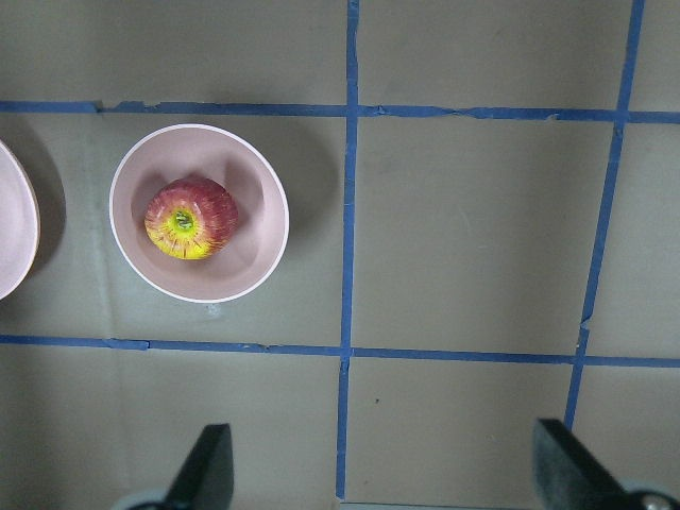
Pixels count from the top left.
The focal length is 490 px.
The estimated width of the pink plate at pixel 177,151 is 148 mm.
